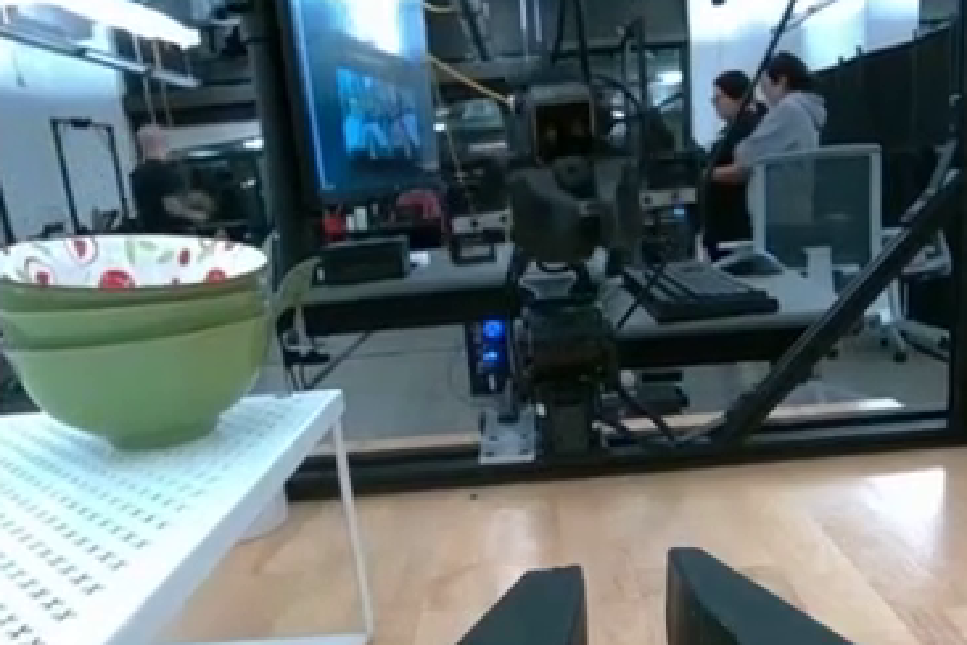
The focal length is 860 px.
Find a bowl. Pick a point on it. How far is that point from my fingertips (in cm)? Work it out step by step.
Where the fingertips would meet: pixel (612, 578), depth ≈ 11.0 cm
Bowl: pixel (141, 392), depth ≈ 36.4 cm
Forward = object depth - fingertip depth = 36.4 - 11.0 = 25.4 cm
Right of the fingertips ≈ -17.7 cm
Down from the fingertips ≈ -3.4 cm
Total distance = √(forward² + right² + down²) = √(25.4² + (-17.7)² + (-3.4)²) = 31.1 cm
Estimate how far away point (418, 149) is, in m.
1.326
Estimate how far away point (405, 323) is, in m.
1.160
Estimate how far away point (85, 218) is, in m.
4.342
